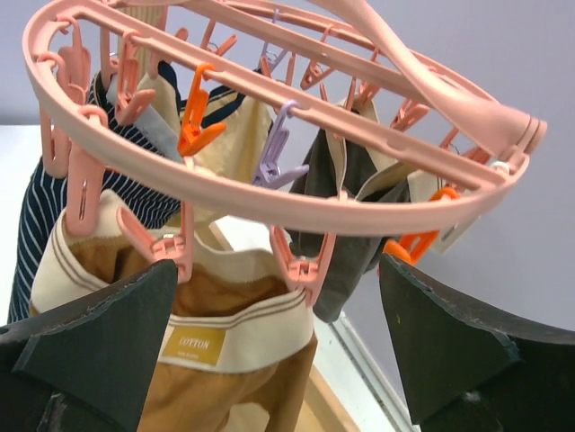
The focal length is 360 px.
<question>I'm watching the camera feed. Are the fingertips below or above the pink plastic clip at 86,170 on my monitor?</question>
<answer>The fingertips appear below the pink plastic clip at 86,170 in the photo.</answer>
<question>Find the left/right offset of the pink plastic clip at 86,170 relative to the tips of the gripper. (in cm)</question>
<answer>That's 9.9cm to the left.</answer>
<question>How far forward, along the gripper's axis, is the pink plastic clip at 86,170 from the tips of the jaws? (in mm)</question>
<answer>I'd say 55mm.</answer>
